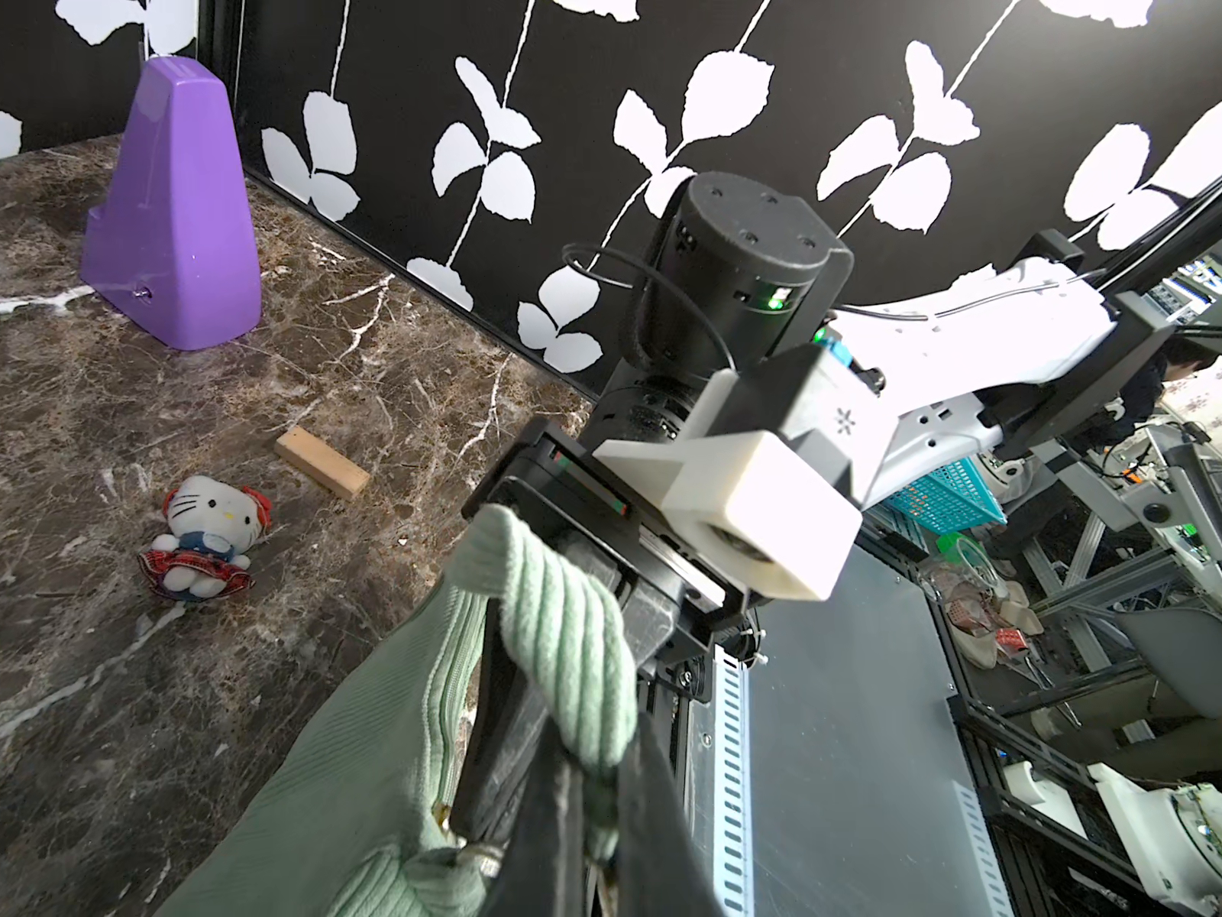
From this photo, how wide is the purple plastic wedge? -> ~11.9 cm
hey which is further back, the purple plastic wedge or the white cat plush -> the purple plastic wedge
